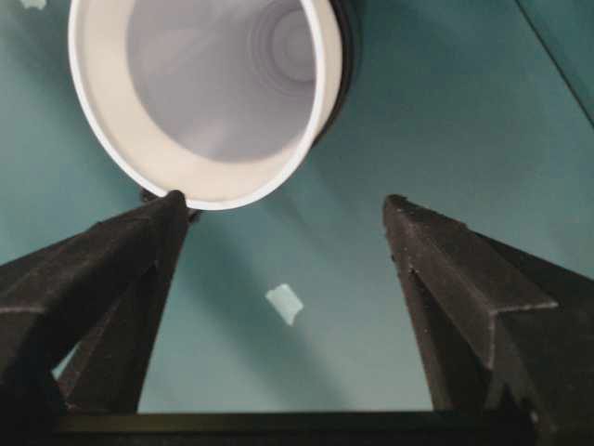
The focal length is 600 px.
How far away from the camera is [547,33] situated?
0.24m

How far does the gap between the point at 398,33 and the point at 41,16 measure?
14.4 centimetres

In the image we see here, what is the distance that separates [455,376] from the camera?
12.1 cm

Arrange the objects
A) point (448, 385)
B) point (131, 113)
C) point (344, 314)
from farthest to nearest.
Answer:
point (344, 314) > point (131, 113) > point (448, 385)

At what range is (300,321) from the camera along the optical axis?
287mm

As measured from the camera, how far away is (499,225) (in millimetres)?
264

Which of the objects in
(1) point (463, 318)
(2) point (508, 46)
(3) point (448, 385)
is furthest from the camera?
(2) point (508, 46)

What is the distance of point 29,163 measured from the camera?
0.870 ft

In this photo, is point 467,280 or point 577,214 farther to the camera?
point 577,214

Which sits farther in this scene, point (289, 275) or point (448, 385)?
point (289, 275)

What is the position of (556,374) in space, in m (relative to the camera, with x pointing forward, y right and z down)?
(0.074, 0.032, 0.018)

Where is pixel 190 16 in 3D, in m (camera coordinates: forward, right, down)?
(0.212, -0.036, -0.076)

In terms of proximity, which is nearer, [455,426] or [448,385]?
[455,426]

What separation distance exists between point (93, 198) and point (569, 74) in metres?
0.21

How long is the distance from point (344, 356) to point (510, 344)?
8.49 inches

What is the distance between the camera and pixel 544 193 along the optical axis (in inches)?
10.17

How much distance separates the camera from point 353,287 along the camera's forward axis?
10.98 inches

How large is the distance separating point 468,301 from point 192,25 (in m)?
0.16

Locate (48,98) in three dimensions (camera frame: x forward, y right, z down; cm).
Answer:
(25.4, -10.3, -5.6)

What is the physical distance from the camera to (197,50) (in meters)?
0.22

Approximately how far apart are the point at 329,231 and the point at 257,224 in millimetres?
33

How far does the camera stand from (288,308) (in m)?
0.28

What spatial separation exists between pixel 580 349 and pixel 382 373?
22.3 cm
